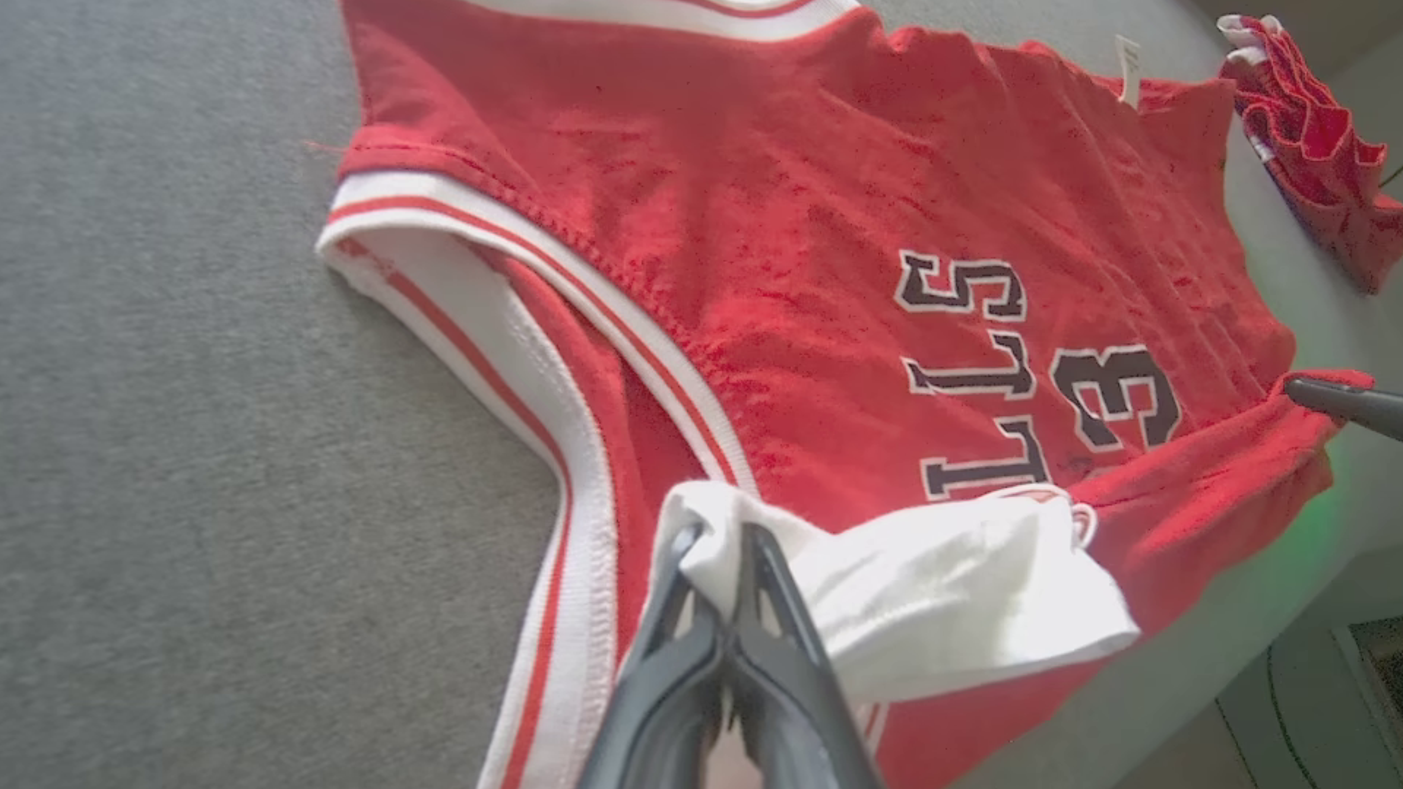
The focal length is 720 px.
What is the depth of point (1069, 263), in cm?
27.8
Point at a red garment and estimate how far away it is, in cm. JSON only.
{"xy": [1324, 164], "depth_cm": 43.3}
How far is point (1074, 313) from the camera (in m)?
0.272
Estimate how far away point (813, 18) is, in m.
0.234
